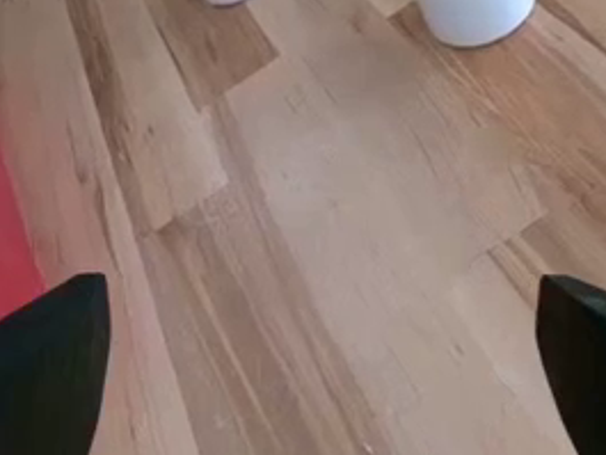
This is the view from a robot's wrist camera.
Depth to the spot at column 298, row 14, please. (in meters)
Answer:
Around 0.327m.
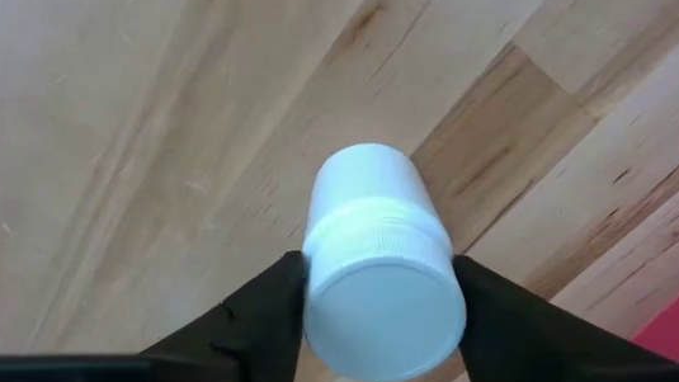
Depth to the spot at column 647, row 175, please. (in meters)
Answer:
Around 0.147m.
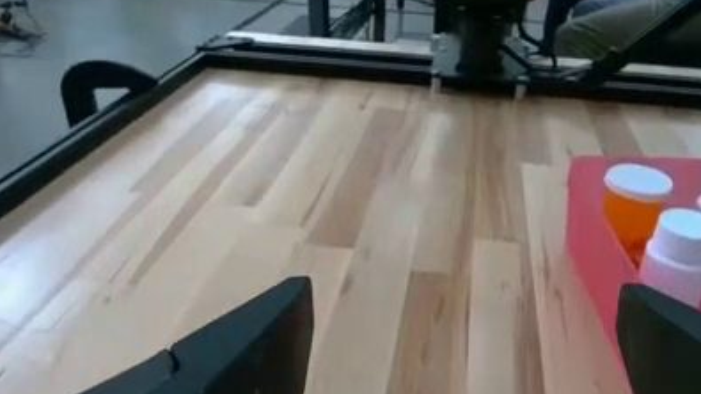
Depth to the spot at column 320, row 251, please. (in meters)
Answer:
Around 0.431m.
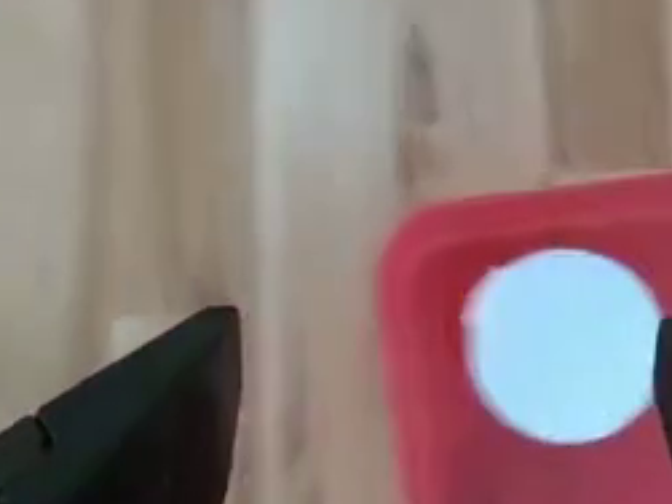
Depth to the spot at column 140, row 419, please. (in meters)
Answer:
Around 0.076m.
